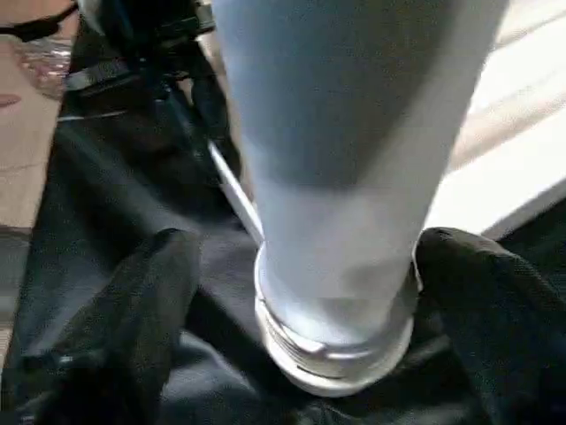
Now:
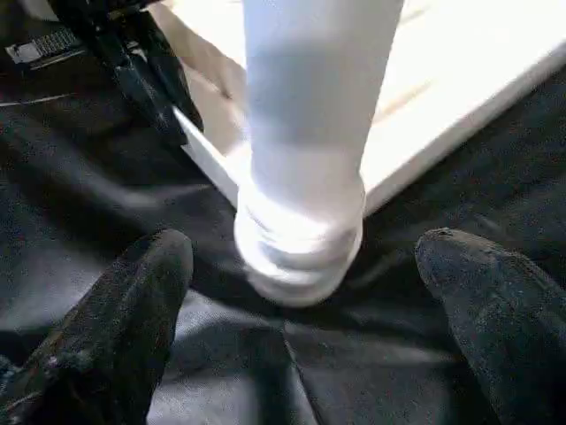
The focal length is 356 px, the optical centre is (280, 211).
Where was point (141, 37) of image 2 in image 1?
[190, 69]
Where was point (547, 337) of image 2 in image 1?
on the gripper
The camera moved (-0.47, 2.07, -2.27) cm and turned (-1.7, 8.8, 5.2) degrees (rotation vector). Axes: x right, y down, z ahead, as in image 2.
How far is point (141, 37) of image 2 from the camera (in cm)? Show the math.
Same point in image 1: (190, 69)
Lens distortion: small
With the camera's turn undone = (190, 69) rotated by (1.7, -8.8, -5.2) degrees = (113, 60)
Shift in x = 113 − 141 = -28 px
Pixels from centre = 113 − 280 = -167 px
Depth = (focal length × move right − pixels from centre × move ahead) / shift = (356 × (-0.47) − (-167) × (-2.27)) / (-28) = (-167.32 − 379.09) / (-28) = -546.41 / (-28) = 19.5 cm
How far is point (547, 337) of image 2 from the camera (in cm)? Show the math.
Same point in image 1: it moves with the camera, so can't triangulate
Depth by eye ≈ 5.6 cm
